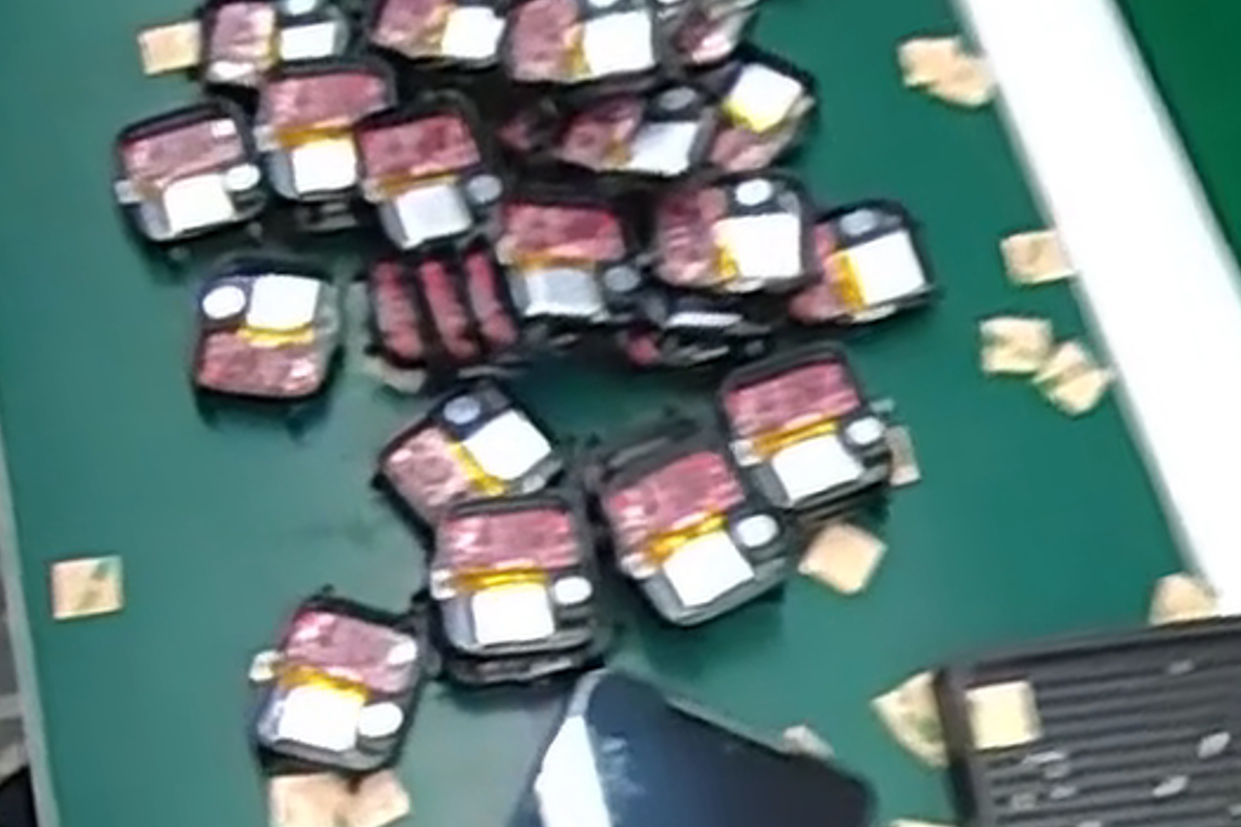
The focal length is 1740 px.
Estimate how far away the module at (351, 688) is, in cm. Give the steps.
Edges: (339, 596), (339, 779)
True span ≈ 4.5 cm
Span in the image = 779 - 596 = 183 px
Distance = focal length × true span / span in the image = 1740 × 4.5 / 183 = 42.8 cm
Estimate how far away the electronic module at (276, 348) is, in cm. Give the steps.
Edges: (193, 340), (343, 340)
True span ≈ 4.0 cm
Span in the image = 343 - 193 = 150 px
Distance = focal length × true span / span in the image = 1740 × 4.0 / 150 = 46.4 cm
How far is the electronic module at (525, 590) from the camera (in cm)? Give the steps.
Edges: (514, 498), (514, 686)
True span ≈ 4.7 cm
Span in the image = 686 - 498 = 188 px
Distance = focal length × true span / span in the image = 1740 × 4.7 / 188 = 43.5 cm
